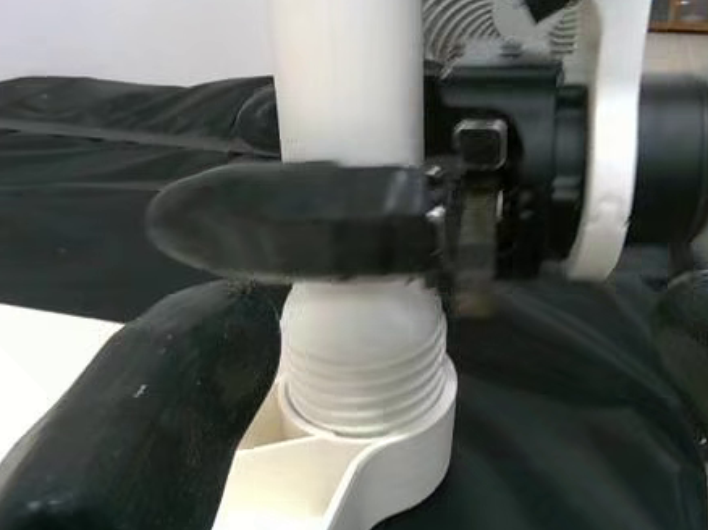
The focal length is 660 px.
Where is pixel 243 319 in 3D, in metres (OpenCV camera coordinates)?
(-0.015, 0.007, 0.089)

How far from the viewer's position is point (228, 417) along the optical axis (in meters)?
0.083

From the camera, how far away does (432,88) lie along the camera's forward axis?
152mm

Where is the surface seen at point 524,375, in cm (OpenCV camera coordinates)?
(6.6, 4.3, 25.2)

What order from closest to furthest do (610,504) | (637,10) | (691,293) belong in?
(691,293), (637,10), (610,504)

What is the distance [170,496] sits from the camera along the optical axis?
6.6 cm

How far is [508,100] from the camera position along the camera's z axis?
145mm

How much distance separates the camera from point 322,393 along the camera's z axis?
0.625ft

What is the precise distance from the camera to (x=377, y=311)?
0.553 ft

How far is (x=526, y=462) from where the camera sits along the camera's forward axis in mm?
215

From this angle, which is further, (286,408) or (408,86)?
(286,408)

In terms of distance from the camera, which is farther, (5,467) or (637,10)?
(637,10)

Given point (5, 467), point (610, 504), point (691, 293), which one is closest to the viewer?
point (5, 467)

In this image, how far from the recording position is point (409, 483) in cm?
19.9

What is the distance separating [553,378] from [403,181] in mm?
146

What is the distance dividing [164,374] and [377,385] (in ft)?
0.392

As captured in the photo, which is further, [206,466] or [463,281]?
[463,281]

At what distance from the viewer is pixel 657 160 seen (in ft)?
0.465

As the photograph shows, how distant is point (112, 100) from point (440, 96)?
0.465 meters

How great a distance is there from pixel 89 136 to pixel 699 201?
45.1 cm

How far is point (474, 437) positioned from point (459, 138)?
0.124 meters

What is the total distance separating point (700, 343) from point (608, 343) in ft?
0.618

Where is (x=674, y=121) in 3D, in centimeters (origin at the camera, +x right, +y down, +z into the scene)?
(7.1, -3.2, 14.1)
